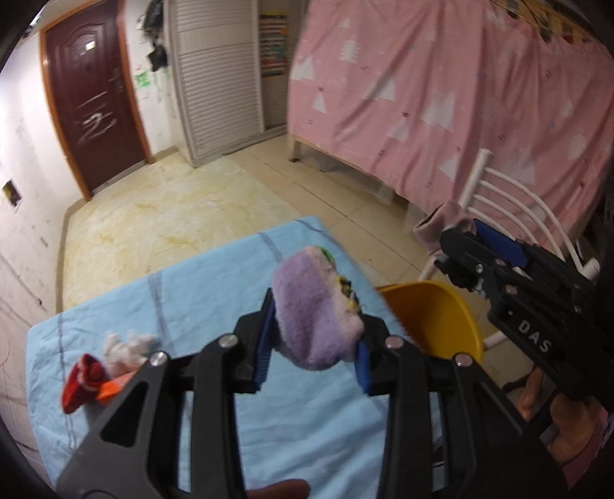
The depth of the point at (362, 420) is 16.3 centimetres.
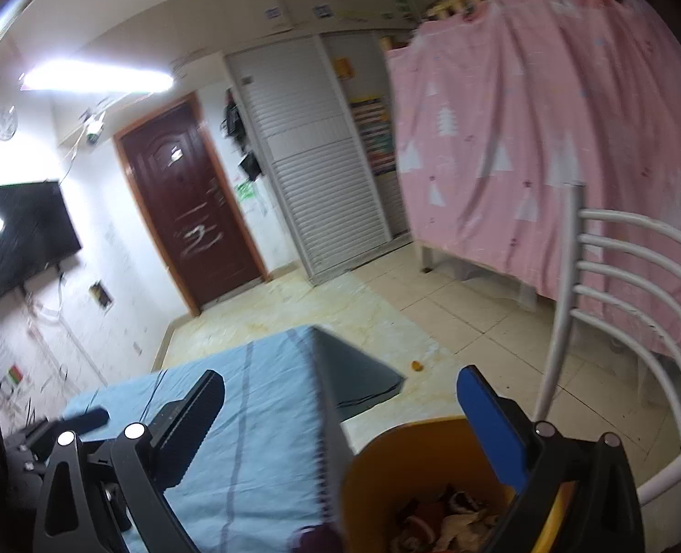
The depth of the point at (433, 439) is 28.7 centimetres.
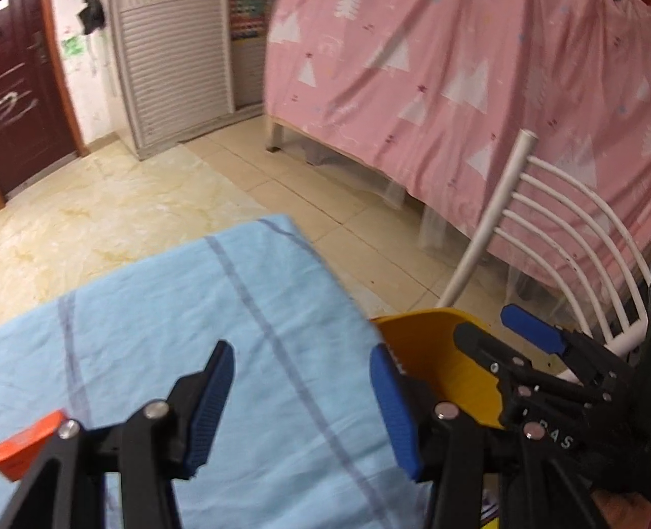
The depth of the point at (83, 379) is 17.9 centimetres.
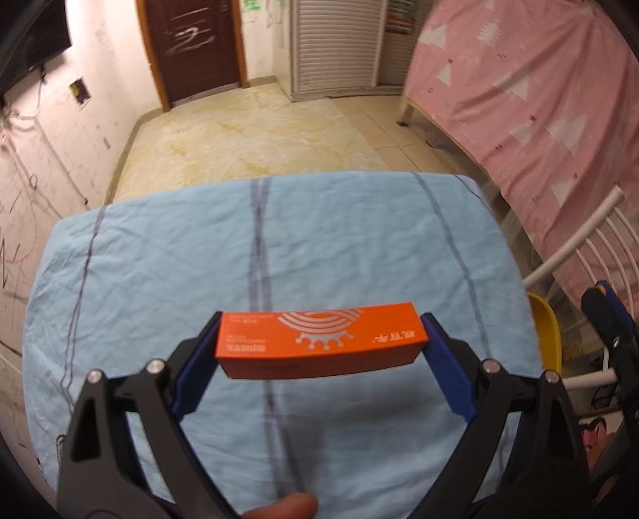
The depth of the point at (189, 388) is 6.7 centimetres.
